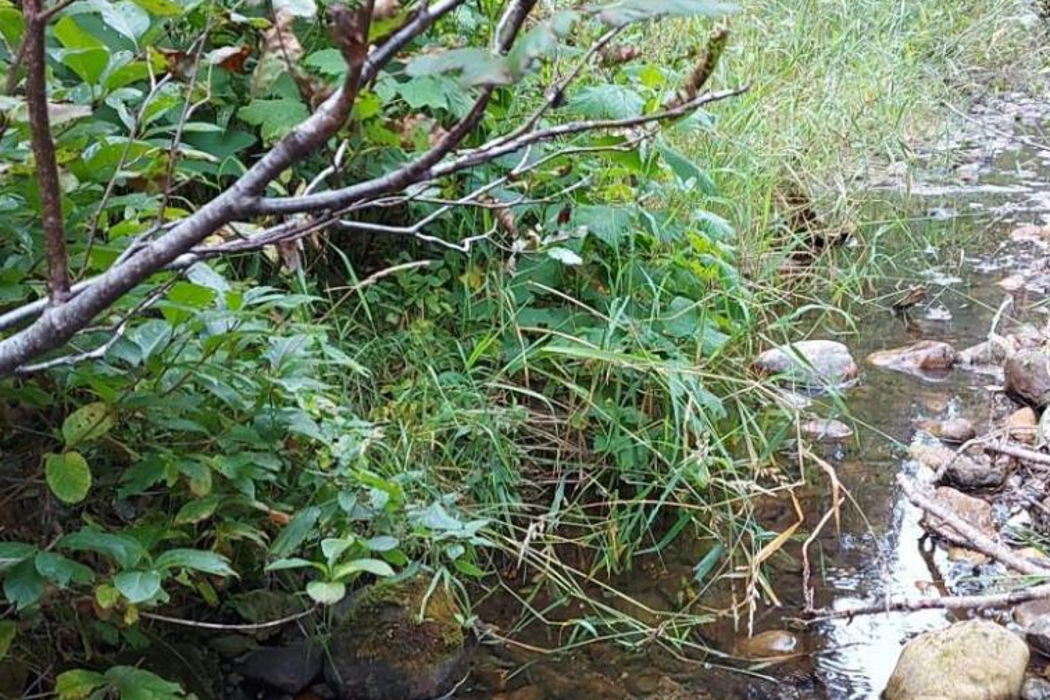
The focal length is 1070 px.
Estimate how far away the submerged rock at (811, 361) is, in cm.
318.4
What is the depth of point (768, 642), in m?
2.270
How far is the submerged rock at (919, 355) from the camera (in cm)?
358.8
